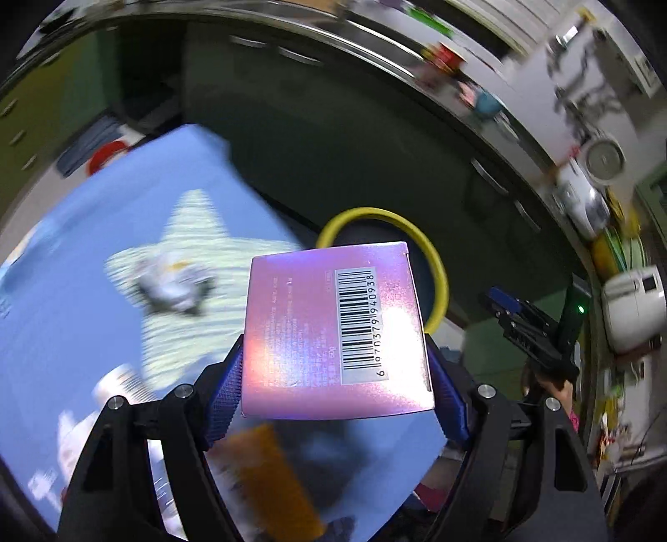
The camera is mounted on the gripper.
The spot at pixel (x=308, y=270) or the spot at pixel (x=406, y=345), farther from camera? the spot at pixel (x=308, y=270)
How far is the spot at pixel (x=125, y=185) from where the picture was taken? 21.9cm
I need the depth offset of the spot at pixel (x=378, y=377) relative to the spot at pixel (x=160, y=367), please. -10.4cm
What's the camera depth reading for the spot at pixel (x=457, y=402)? 6.7cm
